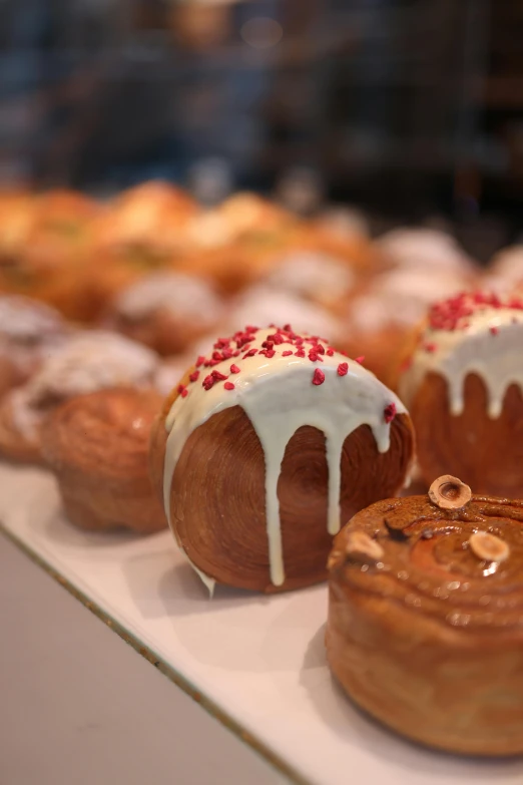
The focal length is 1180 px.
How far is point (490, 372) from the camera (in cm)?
50.4
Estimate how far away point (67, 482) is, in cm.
51.4
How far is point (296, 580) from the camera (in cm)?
46.9
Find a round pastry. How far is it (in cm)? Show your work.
Location: (274, 457)
Edge pixels: (191, 563), (348, 361)
Span in pixels = √((348 − 191)² + (563 − 361)²) = 256 px
Real span ≈ 9.8 cm
Distance = focal length × real span / span in pixels = 1180 × 9.8 / 256 = 45.2 cm
